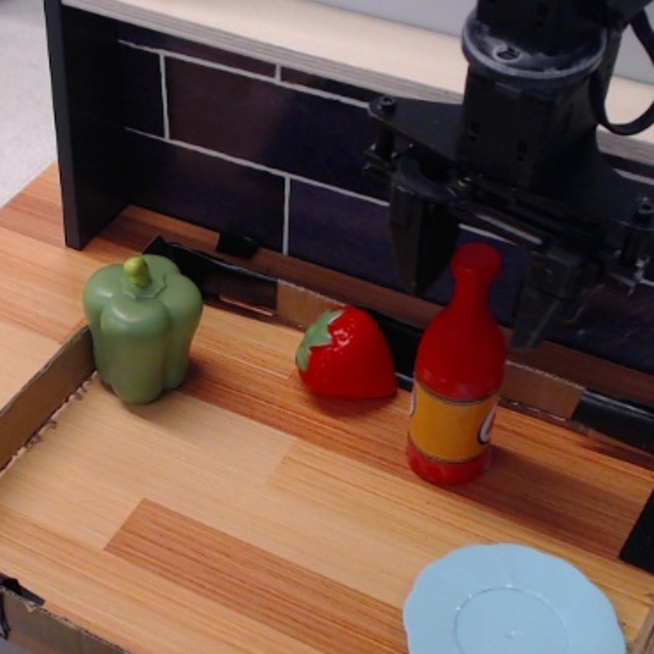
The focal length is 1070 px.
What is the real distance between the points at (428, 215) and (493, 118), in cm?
5.2
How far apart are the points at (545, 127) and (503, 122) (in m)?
0.013
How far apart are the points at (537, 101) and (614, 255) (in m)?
0.062
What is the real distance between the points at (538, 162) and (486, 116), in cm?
2.1
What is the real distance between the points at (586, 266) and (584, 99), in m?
0.052
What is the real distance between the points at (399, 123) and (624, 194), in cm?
7.5
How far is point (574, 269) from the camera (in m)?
0.335
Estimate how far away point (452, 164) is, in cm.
34.1
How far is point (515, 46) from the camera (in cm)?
29.6
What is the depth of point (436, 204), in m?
0.362
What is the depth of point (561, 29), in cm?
28.3
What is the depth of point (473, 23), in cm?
30.8
